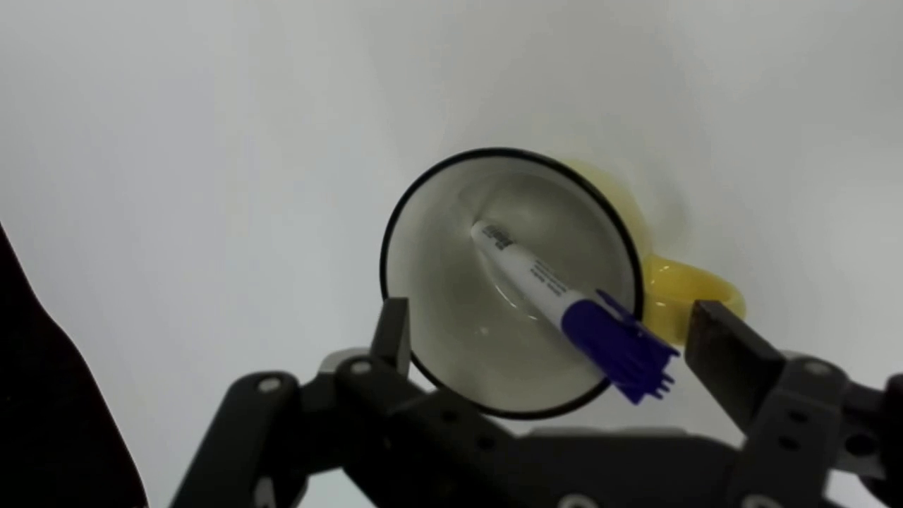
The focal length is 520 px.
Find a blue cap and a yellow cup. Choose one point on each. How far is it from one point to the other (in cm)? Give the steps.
Blue cap: at (631, 355), depth ≈ 15.2 cm
Yellow cup: at (679, 284), depth ≈ 20.9 cm
Offset in the image plane ≈ 4.3 cm
Depth offset = 20.9 - 15.2 = 5.7 cm
Straight-line distance = √(offset in the image plane² + depth offset²) = √(4.3² + 5.7²) = 7.1 cm
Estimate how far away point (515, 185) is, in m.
0.236
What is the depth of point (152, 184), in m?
0.375
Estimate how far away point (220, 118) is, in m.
0.335
